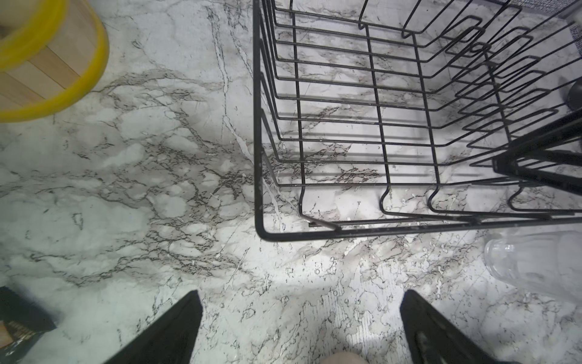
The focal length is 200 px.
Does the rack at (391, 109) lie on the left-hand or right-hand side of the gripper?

right

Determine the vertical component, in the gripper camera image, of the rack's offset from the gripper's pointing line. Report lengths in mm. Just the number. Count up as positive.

47

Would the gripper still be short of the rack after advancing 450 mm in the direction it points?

no

